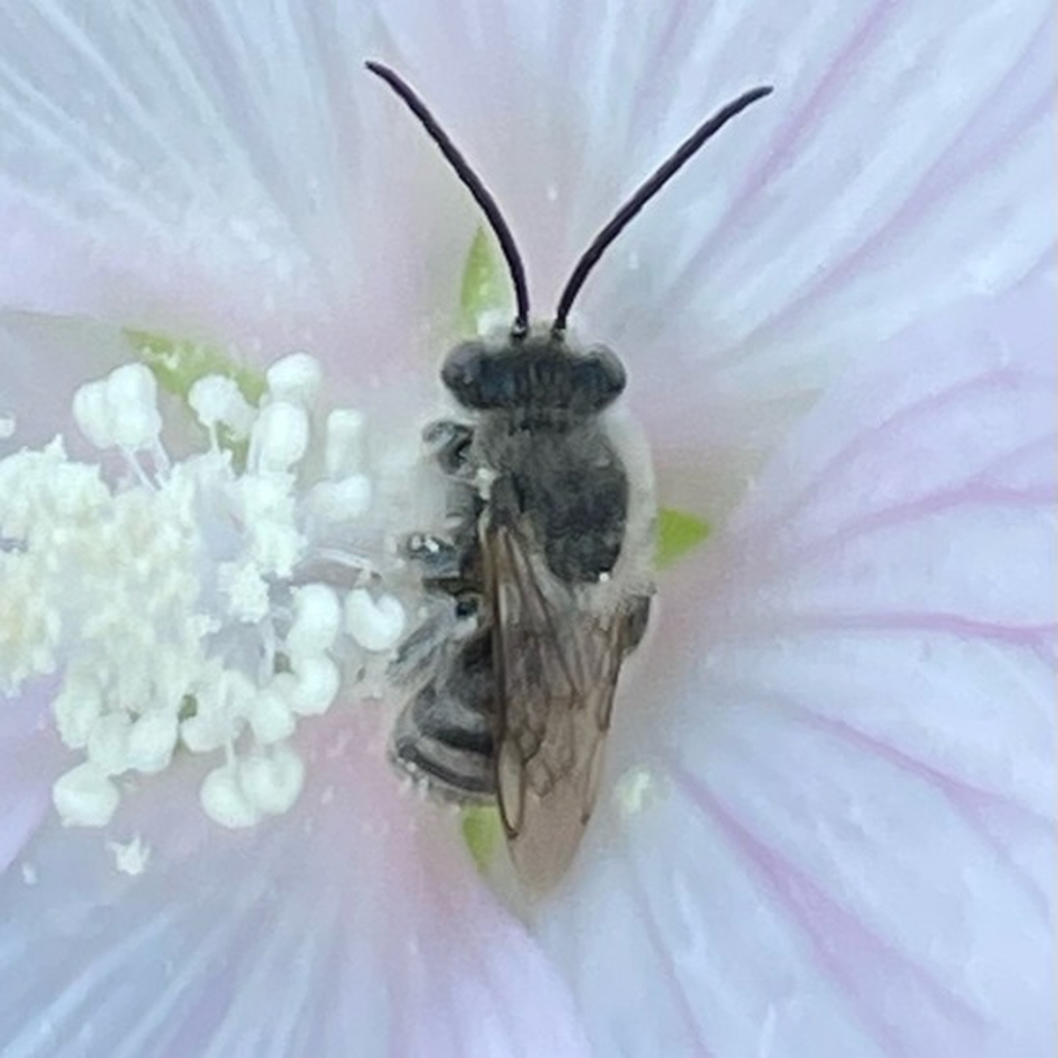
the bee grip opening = 0.5cm
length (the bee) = 1.7cm
